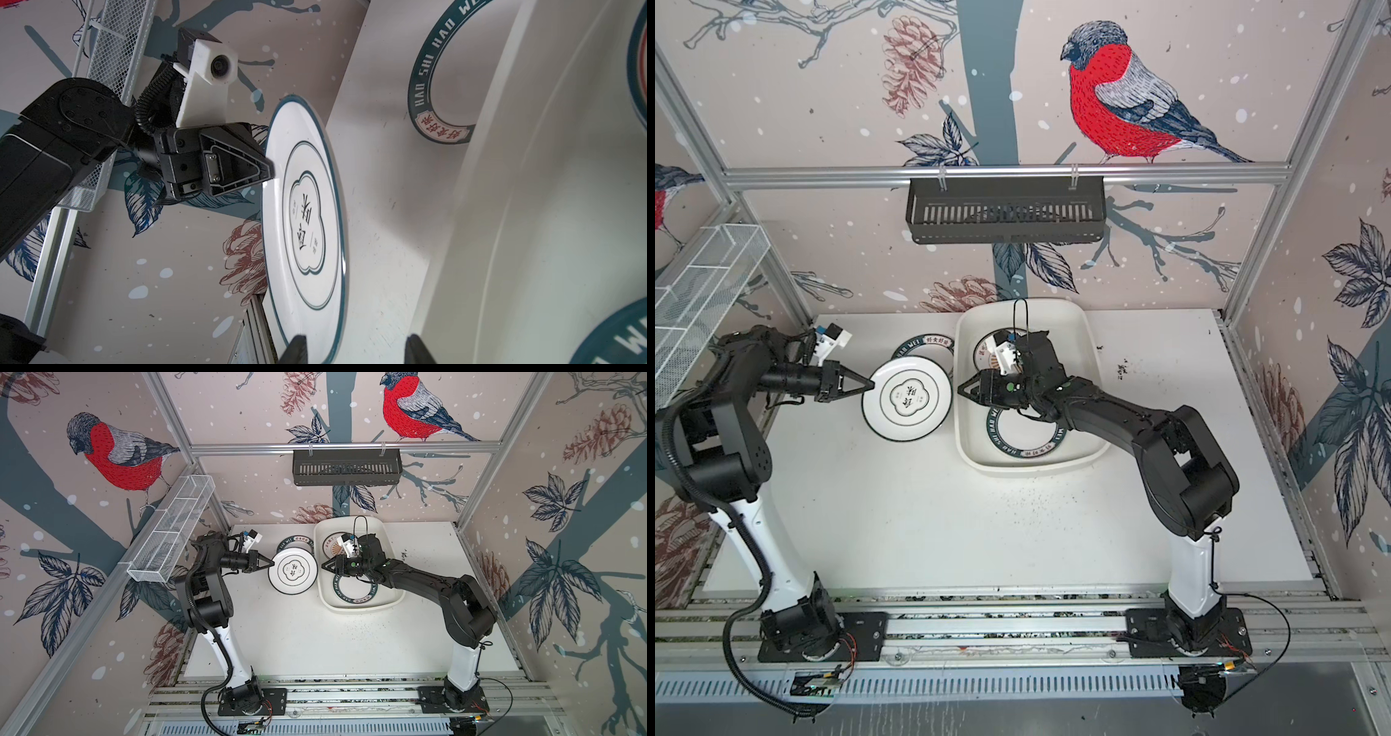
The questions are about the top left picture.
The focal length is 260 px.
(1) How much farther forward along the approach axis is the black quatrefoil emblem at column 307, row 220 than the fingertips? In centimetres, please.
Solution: 10.3 cm
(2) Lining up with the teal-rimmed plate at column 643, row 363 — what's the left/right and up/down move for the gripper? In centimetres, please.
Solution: right by 14.8 cm and down by 4.1 cm
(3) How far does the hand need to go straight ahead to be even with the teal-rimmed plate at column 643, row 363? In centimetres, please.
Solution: 1.8 cm
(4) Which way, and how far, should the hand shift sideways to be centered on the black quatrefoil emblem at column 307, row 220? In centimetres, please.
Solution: left by 3.3 cm
